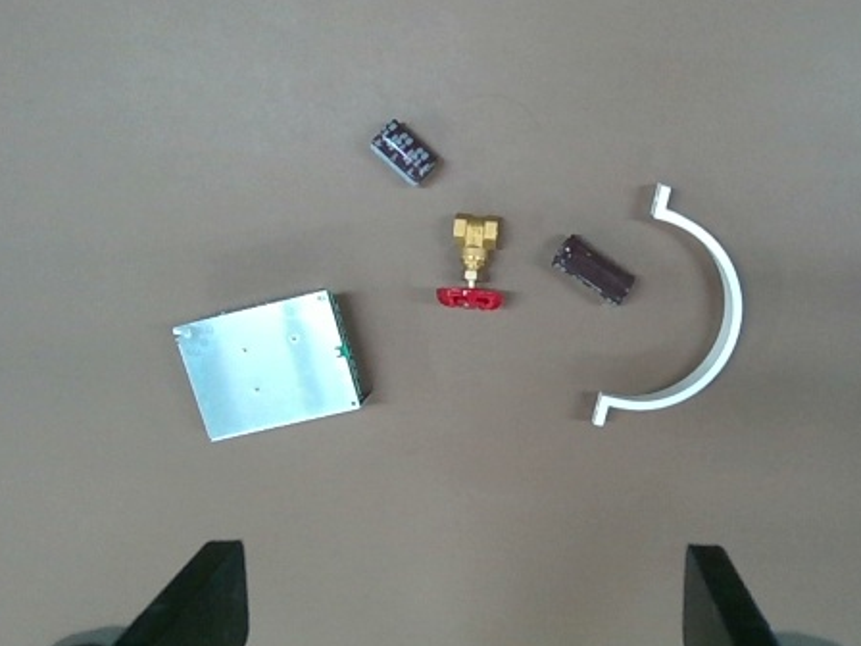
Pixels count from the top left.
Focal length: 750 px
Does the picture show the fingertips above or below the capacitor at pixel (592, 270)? below
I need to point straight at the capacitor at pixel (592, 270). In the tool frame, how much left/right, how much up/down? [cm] right by 7, up by 5
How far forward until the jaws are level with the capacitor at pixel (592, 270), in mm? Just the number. 424
